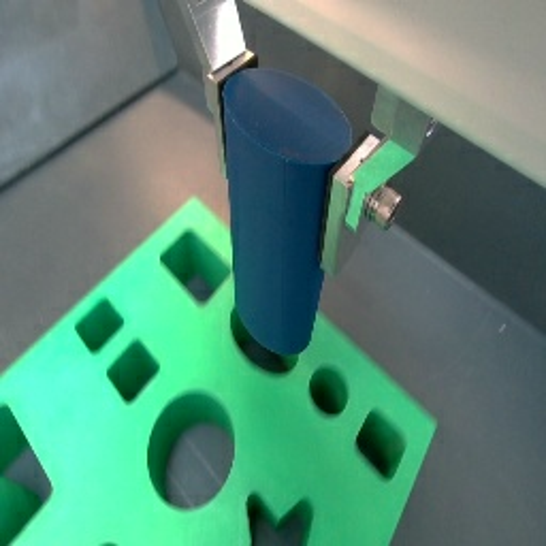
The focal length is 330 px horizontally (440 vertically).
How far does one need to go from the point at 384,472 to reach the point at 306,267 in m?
0.15

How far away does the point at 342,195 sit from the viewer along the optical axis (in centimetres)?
11.5

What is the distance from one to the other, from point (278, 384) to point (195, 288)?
0.410 feet

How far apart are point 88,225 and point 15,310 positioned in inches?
3.48

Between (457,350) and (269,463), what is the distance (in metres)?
0.20

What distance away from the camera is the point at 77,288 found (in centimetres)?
30.8

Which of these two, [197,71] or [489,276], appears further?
[197,71]

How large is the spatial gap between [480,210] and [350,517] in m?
0.23

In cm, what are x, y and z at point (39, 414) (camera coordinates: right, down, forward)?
(-14.4, 6.7, 20.8)

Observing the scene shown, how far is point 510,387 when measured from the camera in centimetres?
28.3

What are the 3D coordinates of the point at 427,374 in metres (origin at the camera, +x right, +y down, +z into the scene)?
(0.138, 0.066, 0.285)

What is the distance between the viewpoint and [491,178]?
27.3cm

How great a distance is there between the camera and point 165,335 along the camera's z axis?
23.7cm

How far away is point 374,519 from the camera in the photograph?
19.0cm

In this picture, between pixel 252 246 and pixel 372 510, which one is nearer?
pixel 252 246

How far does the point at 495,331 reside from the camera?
307mm

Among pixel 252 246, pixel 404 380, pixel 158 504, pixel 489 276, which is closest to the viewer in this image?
pixel 252 246

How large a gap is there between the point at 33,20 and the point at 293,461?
449mm

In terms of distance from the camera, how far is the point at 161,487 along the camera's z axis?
22.1 cm

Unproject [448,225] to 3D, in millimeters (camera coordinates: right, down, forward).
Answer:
(175, -35, 318)

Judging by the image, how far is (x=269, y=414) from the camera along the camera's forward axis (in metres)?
0.21

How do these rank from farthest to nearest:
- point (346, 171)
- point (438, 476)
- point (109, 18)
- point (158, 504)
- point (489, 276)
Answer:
1. point (109, 18)
2. point (489, 276)
3. point (438, 476)
4. point (158, 504)
5. point (346, 171)

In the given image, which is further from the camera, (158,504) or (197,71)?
(197,71)
